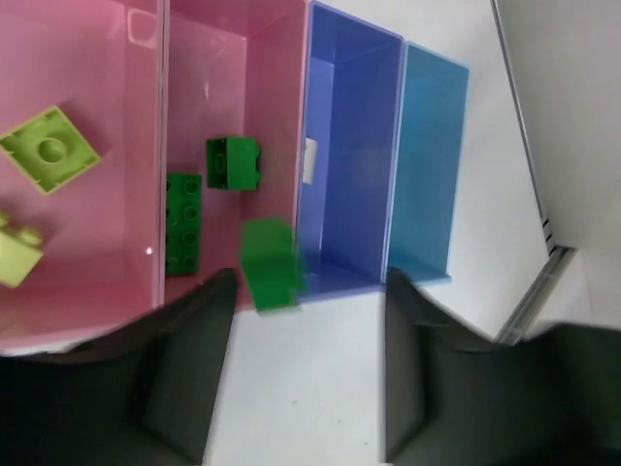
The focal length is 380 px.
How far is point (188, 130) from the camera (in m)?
0.24
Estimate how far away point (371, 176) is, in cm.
27.4
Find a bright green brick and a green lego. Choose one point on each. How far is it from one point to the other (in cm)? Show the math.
Bright green brick: pixel (181, 186), depth ≈ 23.4 cm
Green lego: pixel (46, 148), depth ≈ 18.6 cm
Difference in the image plane ≈ 5.3 cm
Depth difference = 23.4 − 18.6 = 4.8 cm
Straight-line distance = √(difference in the image plane² + depth difference²) = √(5.3² + 4.8²) = 7.2 cm
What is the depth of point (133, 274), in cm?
22.0
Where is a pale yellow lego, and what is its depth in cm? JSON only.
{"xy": [20, 252], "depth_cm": 17.5}
